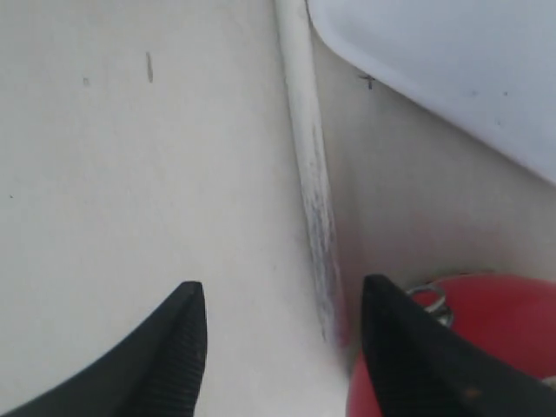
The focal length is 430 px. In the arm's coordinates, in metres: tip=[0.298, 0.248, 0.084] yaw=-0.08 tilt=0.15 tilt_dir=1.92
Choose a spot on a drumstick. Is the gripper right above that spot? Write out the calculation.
Drumstick: pixel (310, 182)
Where the gripper would land: (289, 212)
Offset right in the image: about 0.010 m
Offset up in the image: about 0.019 m
Image right, in the arm's axes = (cos(yaw), sin(yaw)) = (cos(-0.08), sin(-0.08)) = (0.997, -0.080)
Image up, in the arm's axes = (-sin(yaw), cos(yaw)) = (0.080, 0.997)
Move = offset right * image right + offset up * image up = 0.010 * (0.997, -0.080) + 0.019 * (0.080, 0.997) = (0.011, 0.018) m
Goal = tip + move = (0.298, 0.248) + (0.011, 0.018) = (0.309, 0.266) m
Length of the move = sqrt(0.011^2 + 0.018^2) = 0.021 m
Lined up (within 0.02 m)? 0.021 >= 0.02, so no
